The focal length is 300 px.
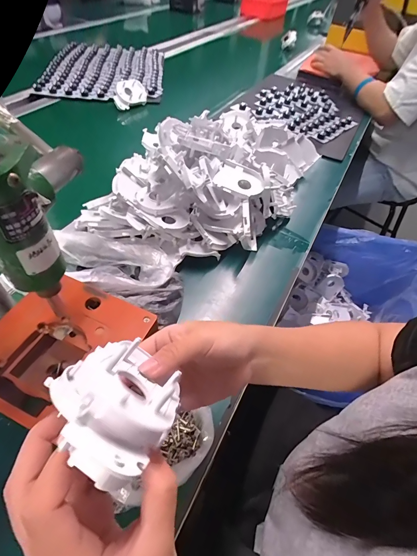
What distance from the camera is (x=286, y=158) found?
1.859ft

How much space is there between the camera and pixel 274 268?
1.676ft

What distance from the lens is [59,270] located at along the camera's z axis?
25.0 centimetres

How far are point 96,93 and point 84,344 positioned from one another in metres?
0.782

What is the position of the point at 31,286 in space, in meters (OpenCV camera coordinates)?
(-0.139, 0.007, 0.234)

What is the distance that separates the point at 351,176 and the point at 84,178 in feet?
2.804

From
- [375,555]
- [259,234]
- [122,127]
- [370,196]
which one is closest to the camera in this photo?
[375,555]

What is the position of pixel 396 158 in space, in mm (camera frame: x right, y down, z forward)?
(590, -375, 940)

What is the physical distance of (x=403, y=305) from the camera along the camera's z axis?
81.6cm

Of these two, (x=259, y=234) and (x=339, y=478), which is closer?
(x=339, y=478)

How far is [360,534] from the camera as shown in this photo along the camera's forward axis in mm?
213

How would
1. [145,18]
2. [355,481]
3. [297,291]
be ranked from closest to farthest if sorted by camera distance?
[355,481], [297,291], [145,18]

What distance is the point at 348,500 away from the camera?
22.8cm

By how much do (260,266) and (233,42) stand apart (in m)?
1.746

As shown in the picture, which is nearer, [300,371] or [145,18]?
[300,371]

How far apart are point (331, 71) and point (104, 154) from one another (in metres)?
0.767

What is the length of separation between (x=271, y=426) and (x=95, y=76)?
1.012m

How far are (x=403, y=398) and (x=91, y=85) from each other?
0.996 meters

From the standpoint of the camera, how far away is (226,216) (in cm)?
47.3

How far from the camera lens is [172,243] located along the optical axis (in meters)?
0.488

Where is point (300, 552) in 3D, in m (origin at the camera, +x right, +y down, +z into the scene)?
(0.078, 0.230, 0.251)

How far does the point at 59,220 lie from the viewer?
1031mm

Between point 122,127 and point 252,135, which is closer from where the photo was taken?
point 252,135
